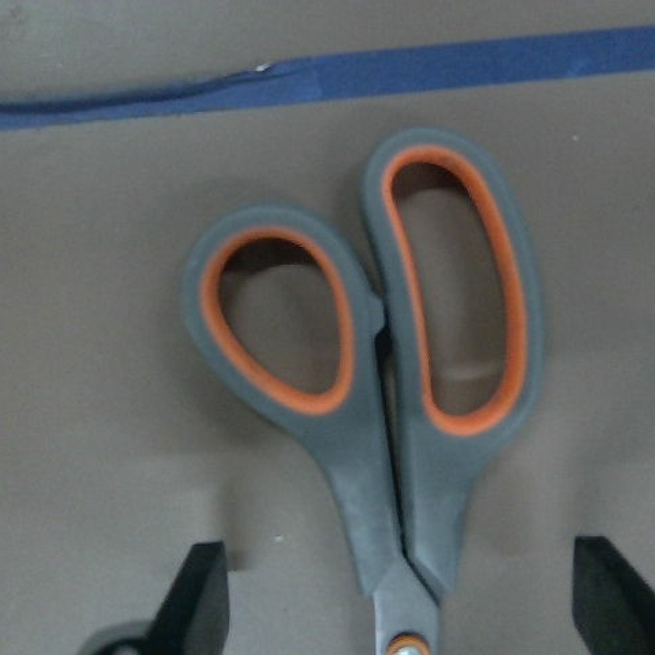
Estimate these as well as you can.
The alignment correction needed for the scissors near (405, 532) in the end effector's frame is 0.1cm to the right and 1.2cm up.
